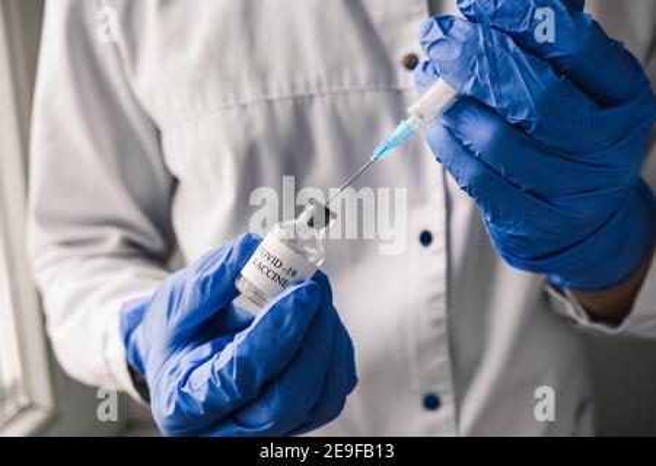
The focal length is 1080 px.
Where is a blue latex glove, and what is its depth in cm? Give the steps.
Position in the image: (238, 351)
Edge pixels: (121, 328), (354, 374)
Size in the image = sqrt((354 - 121)^2 + (374 - 328)^2) = 237 px
Physical size: about 10.9 cm
Distance from the camera = focal length * physical size / size in the image = 1080 * 10.9 / 237 = 49.7 cm
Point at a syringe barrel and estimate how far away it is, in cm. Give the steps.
Position in the image: (433, 102)
Edge pixels: (414, 117), (452, 88)
Size in the image = sqrt((452 - 414)^2 + (117 - 88)^2) = 48 px
Physical size: about 2.1 cm
Distance from the camera = focal length * physical size / size in the image = 1080 * 2.1 / 48 = 47.2 cm
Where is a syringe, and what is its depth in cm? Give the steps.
Position in the image: (410, 124)
Edge pixels: (327, 204), (449, 86)
Size in the image = sqrt((449 - 327)^2 + (204 - 86)^2) = 170 px
Physical size: about 7.3 cm
Distance from the camera = focal length * physical size / size in the image = 1080 * 7.3 / 170 = 46.4 cm
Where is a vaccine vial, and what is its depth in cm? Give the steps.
Position in the image: (286, 255)
Edge pixels: (248, 297), (328, 208)
Size in the image = sqrt((328 - 248)^2 + (297 - 208)^2) = 120 px
Physical size: about 5.2 cm
Distance from the camera = focal length * physical size / size in the image = 1080 * 5.2 / 120 = 46.8 cm
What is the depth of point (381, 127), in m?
0.54
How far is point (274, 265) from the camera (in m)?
0.47
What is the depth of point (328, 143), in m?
0.54
